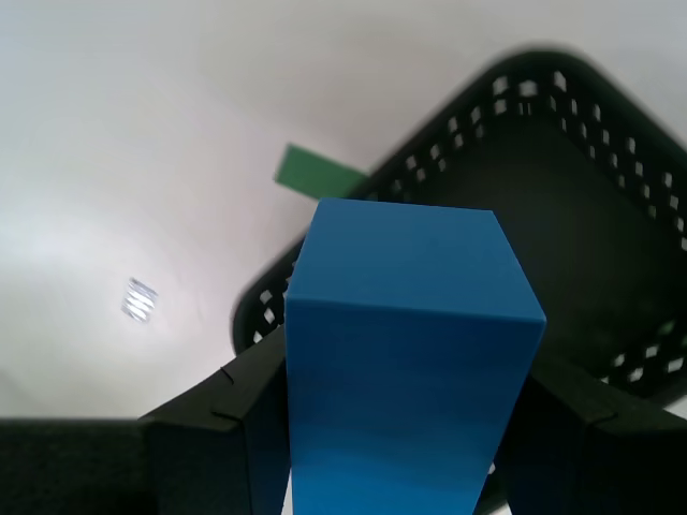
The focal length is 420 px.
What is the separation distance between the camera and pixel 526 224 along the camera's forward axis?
210 mm

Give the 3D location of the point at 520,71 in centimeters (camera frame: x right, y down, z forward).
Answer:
(6.7, -7.5, 16.4)

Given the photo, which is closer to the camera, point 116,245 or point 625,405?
point 625,405

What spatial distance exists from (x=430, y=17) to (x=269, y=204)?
0.453 feet

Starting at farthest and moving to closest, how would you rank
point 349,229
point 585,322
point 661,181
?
point 585,322, point 661,181, point 349,229

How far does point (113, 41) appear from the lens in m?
0.30

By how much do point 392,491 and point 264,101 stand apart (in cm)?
23.1

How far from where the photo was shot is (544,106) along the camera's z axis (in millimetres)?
193

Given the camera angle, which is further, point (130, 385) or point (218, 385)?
point (130, 385)

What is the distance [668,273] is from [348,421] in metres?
0.19

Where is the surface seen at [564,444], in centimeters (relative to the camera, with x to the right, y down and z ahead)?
(3.3, 2.8, 6.3)

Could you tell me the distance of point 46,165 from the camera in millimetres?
310

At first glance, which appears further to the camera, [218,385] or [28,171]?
[28,171]

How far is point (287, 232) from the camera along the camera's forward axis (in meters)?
0.25

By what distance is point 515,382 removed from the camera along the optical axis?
70 mm

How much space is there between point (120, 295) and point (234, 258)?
9.4 cm

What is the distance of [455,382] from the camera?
7.1 cm

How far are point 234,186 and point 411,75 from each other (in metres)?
0.12

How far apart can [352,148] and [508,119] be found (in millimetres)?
84

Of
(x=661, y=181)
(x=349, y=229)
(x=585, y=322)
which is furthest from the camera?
(x=585, y=322)

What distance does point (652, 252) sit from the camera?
0.19 meters

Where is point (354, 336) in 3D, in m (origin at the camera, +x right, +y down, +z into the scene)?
(0.001, 0.013, 0.068)

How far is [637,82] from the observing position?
197mm
